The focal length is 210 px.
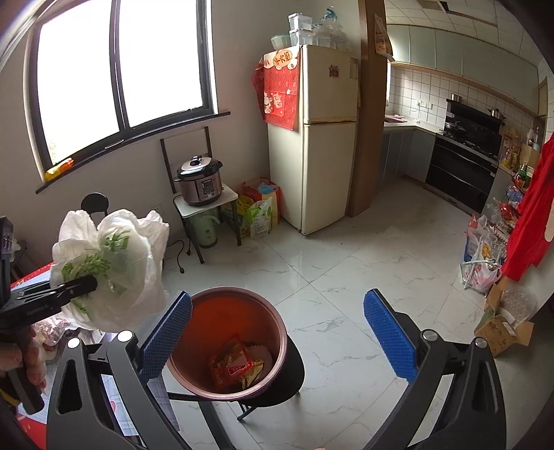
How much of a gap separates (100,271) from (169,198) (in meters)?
1.49

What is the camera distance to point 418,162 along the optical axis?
2261mm

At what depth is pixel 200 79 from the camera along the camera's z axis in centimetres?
126.3

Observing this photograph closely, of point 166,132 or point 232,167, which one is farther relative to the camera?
point 232,167

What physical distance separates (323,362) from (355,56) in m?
1.85

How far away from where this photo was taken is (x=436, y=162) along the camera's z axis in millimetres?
2029

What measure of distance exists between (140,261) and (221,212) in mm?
1548

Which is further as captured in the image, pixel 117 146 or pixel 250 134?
pixel 250 134

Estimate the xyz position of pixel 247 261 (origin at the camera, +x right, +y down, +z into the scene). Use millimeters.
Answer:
(-200, 222, 1496)

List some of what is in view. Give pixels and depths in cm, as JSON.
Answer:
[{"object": "bag", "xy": [114, 270], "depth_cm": 17.7}, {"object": "black stool", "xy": [277, 384], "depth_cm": 49.3}, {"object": "bin", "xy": [229, 336], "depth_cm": 53.7}]

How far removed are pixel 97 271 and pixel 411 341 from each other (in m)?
0.27

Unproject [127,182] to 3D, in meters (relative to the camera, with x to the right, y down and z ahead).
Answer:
(-1.046, -0.332, 1.209)

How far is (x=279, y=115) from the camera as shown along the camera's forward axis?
4.222 ft

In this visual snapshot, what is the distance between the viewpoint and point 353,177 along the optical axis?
1632mm

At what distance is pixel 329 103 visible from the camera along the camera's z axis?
1.12m

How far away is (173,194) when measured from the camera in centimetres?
148.2

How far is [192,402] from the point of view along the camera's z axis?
0.71 meters

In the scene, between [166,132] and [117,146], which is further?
[166,132]
